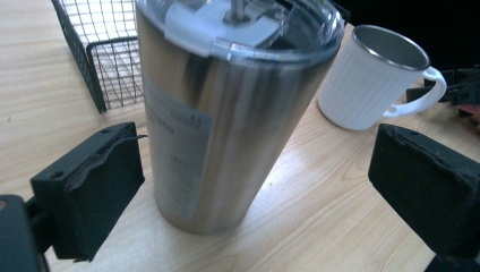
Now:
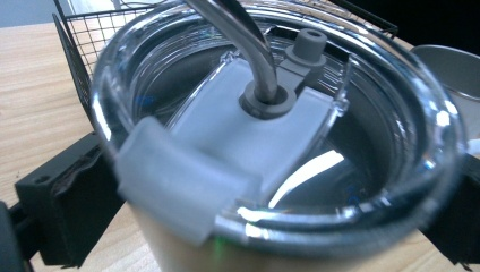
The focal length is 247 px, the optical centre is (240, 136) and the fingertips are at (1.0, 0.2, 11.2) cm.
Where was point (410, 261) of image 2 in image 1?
[345, 191]
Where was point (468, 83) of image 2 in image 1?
[395, 55]
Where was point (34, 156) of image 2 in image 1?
[23, 105]
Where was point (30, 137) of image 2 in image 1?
[16, 89]
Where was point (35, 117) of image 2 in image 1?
[20, 71]
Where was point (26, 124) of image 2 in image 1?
[11, 76]
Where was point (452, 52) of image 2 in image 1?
[386, 32]
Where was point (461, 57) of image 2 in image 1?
[392, 36]
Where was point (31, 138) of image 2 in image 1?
[17, 90]
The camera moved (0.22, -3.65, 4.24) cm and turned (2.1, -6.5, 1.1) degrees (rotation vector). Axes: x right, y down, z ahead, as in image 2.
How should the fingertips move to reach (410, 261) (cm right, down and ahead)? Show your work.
In image 1: (345, 191)
Lens distortion: small
Corrected for the turn = (345, 191) rotated by (-2.1, 6.5, -1.1) degrees = (382, 202)
Disparity in y = 202 - 261 = -59 px
Pixels from centre = 202 - 136 = 66 px
Depth = (focal length · move down - pixels from centre · move ahead) / disparity = (247 · (-3.65) - 66 · 4.24) / (-59) = (-901.55 - 279.84) / (-59) = -1181.39 / (-59) = 20.0 cm
Right of the camera ≈ 14.0 cm
Down from the camera ≈ 10.3 cm
Offset = (right, down, depth) - fingertips = (14.0, 10.3, 20.0) - (1.0, 0.2, 11.2) = (13.0, 10.1, 8.8) cm
Between the fingers? no
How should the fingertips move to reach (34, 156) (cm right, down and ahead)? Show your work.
In image 1: (23, 105)
Lens distortion: small
Corrected for the turn = (23, 105) rotated by (-2.1, 6.5, -1.1) degrees = (69, 120)
Disparity in y = 120 - 156 = -36 px
Pixels from centre = 120 - 136 = -16 px
Depth = (focal length · move down - pixels from centre · move ahead) / disparity = (247 · (-3.65) - (-16) · 4.24) / (-36) = (-901.55 - (-67.84)) / (-36) = -833.71 / (-36) = 23.2 cm
Right of the camera ≈ -19.6 cm
Down from the camera ≈ 2.0 cm
Offset = (right, down, depth) - fingertips = (-19.6, 2.0, 23.2) - (1.0, 0.2, 11.2) = (-20.6, 1.8, 12.0) cm
Between the fingers? no
